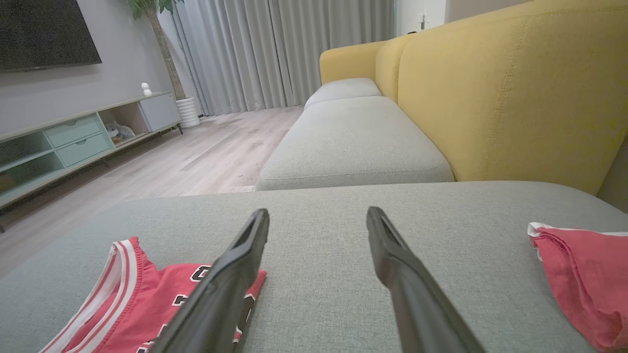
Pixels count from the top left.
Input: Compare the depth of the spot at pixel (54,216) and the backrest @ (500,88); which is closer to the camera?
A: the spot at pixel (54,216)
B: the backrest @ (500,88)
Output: B
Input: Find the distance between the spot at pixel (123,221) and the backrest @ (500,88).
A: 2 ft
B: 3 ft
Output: B
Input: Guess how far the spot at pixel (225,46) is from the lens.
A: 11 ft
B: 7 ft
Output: A
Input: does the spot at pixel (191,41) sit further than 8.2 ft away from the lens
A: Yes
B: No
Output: A
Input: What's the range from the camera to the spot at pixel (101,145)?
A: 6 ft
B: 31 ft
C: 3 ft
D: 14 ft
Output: A
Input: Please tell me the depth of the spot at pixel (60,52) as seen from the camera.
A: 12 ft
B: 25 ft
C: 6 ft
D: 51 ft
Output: C
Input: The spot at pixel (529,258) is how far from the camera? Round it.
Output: 1 ft
